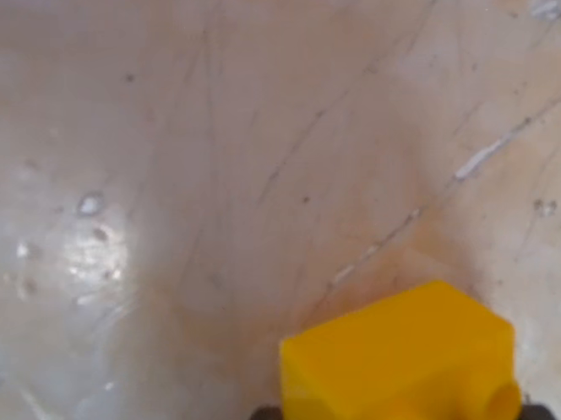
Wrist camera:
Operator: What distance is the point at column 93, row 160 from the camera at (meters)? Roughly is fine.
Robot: 0.10 m
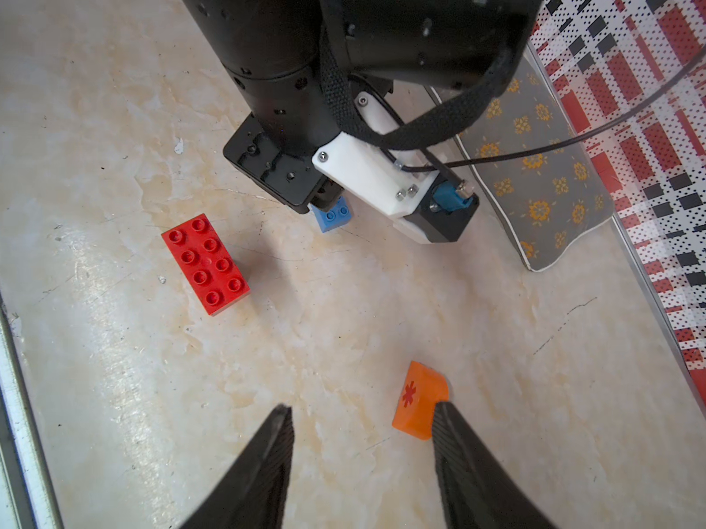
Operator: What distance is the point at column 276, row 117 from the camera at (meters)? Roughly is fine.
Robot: 0.15 m
